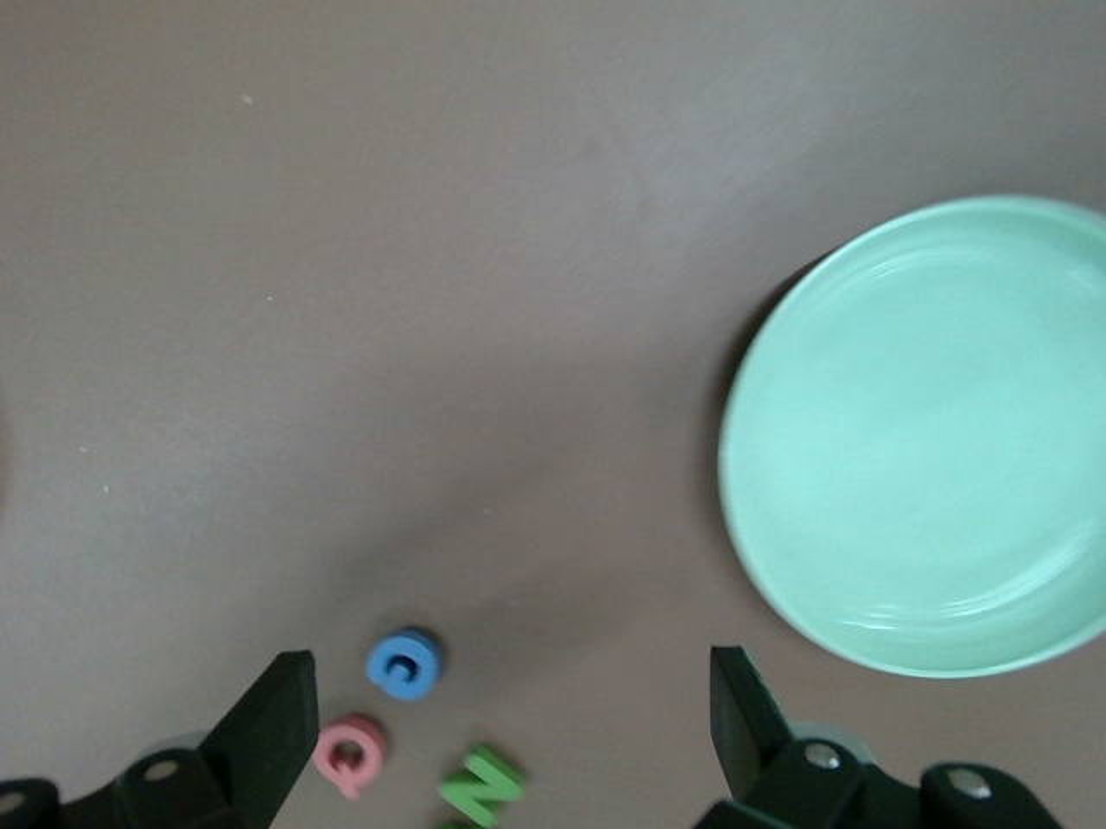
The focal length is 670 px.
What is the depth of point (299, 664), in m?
0.141
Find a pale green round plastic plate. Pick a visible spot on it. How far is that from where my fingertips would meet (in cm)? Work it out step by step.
Where the fingertips would meet: pixel (512, 660), depth ≈ 16.4 cm
Pale green round plastic plate: pixel (934, 441), depth ≈ 29.1 cm
Forward = object depth − fingertip depth = 29.1 − 16.4 = 12.7 cm
Right of the fingertips ≈ 17.6 cm
Down from the fingertips ≈ -4.9 cm
Total distance = √(forward² + right² + down²) = √(12.7² + 17.6² + (-4.9)²) = 22.2 cm
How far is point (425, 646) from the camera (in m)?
0.308
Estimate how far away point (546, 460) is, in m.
0.299
